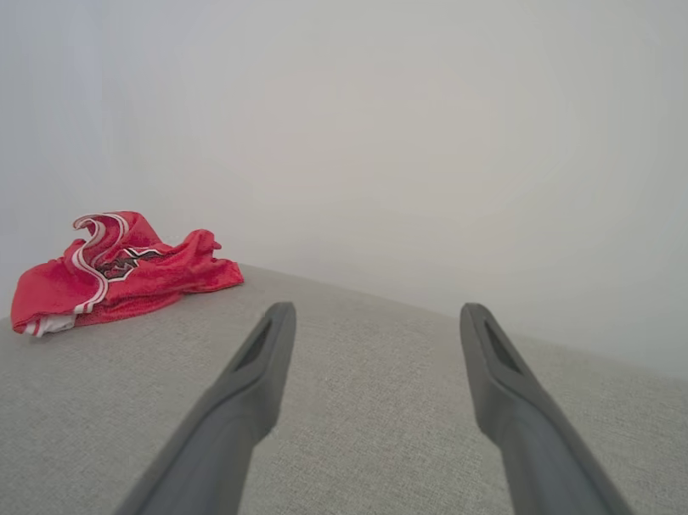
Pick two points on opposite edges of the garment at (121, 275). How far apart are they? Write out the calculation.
Real size ≈ 12.3 cm
Endpoints: (109, 213), (130, 316)
Size in pixels = sqrt((130 - 109)^2 + (316 - 213)^2) = 105 px
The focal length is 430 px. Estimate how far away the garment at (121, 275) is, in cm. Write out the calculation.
Depth = focal length * real size / size in pixels = 430 * 12.3 / 105 = 50.4 cm
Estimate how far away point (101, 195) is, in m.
0.989
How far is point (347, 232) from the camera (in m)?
0.718
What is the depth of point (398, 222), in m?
0.666
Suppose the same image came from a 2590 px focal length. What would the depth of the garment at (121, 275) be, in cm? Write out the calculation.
Depth = focal length * real size / size in pixels = 2590 * 12.3 / 105 = 303.4 cm
